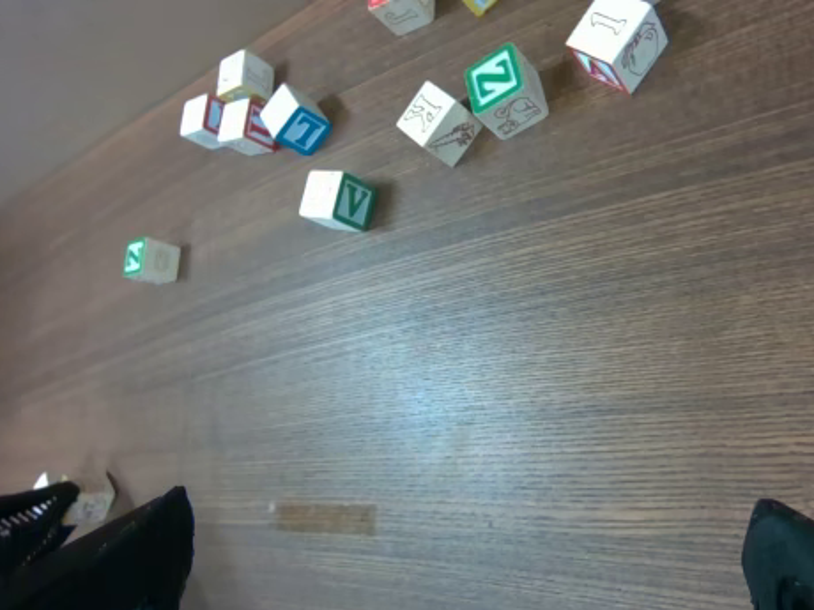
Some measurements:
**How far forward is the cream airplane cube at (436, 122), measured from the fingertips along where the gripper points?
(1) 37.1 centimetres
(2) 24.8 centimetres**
(2) 24.8 centimetres

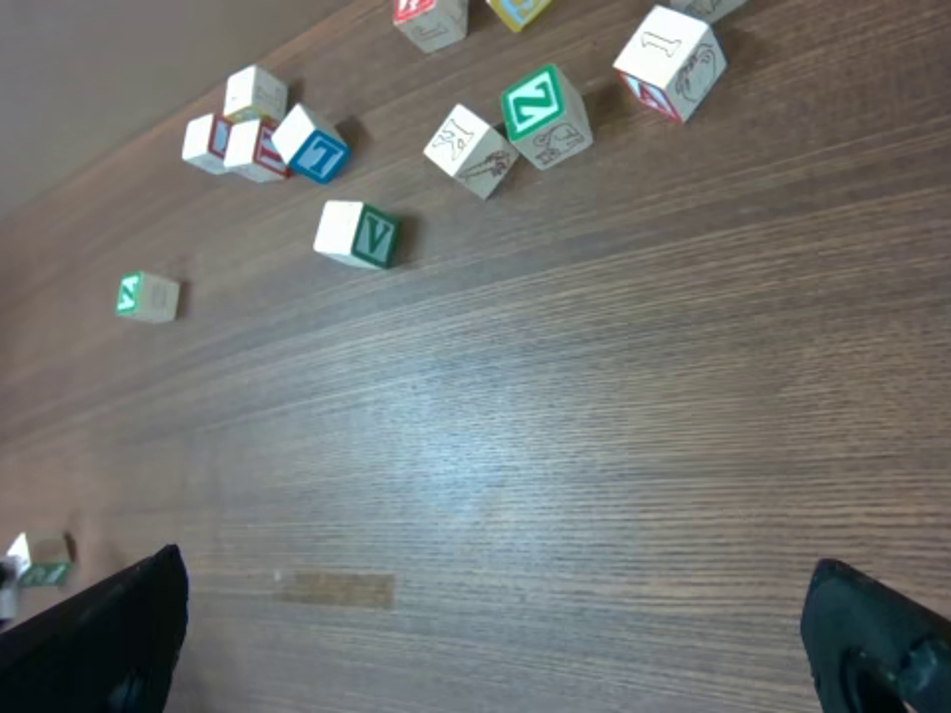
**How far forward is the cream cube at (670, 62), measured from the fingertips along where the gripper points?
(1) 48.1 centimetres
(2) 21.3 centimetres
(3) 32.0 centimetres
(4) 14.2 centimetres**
(2) 21.3 centimetres

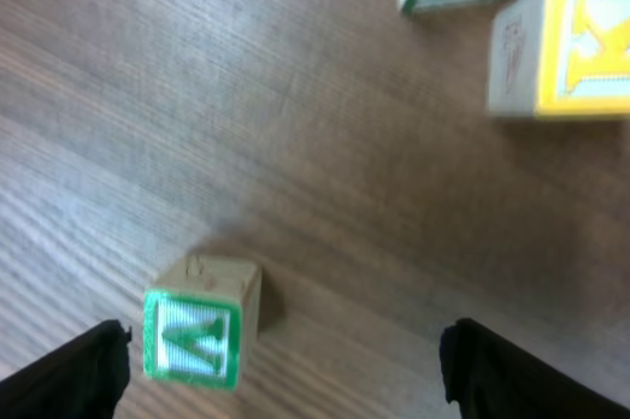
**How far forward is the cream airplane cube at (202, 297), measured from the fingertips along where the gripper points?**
1.5 centimetres

